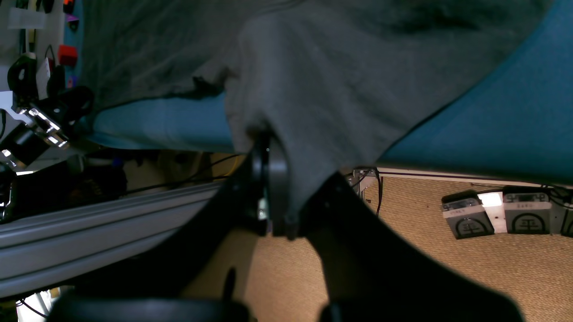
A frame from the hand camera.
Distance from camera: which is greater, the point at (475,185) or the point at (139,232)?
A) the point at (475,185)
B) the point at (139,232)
A)

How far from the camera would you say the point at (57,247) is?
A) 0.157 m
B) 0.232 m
B)

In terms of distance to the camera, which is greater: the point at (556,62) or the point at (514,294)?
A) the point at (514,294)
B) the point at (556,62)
A)

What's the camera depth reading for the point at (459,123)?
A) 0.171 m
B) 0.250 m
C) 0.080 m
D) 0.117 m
D)

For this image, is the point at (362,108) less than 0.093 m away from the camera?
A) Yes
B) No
B)

